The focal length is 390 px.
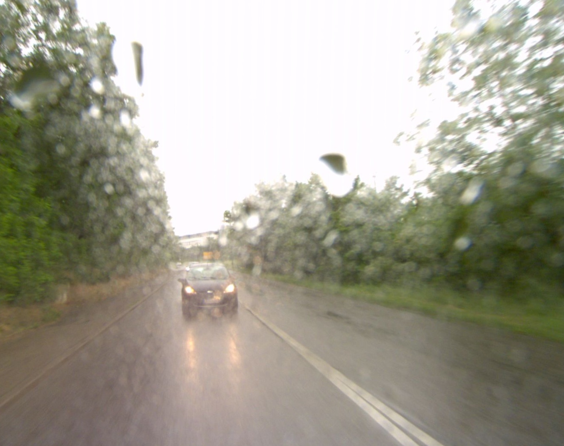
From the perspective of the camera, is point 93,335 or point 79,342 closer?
point 79,342

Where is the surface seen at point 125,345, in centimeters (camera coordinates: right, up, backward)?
(-317, -246, -720)

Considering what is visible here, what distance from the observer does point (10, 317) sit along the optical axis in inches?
342

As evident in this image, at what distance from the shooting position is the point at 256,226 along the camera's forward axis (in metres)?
37.8

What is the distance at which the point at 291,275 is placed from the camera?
100ft

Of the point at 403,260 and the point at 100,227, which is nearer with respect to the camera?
the point at 403,260

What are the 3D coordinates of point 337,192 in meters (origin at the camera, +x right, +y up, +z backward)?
(2.82, 1.67, -23.82)

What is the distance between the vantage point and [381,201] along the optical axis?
21263mm

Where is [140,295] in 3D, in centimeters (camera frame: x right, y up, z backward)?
(-694, -348, -1783)

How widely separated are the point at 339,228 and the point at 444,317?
36.2 ft

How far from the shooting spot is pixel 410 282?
661 inches

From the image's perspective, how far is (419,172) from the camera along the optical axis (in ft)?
35.9

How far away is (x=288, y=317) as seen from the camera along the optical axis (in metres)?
10.8

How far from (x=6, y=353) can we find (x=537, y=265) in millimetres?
13289

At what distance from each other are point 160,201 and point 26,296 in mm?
26350

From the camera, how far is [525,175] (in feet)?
33.8

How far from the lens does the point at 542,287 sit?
11317mm

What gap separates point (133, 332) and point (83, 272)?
8.88 metres

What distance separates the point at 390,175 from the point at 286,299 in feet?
34.9

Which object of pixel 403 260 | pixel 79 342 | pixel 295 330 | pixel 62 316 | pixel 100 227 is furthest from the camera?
pixel 100 227

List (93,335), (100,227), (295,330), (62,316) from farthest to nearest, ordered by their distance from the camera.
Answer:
(100,227) > (62,316) > (295,330) > (93,335)

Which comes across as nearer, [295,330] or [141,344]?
[141,344]

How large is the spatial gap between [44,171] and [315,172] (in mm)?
15956
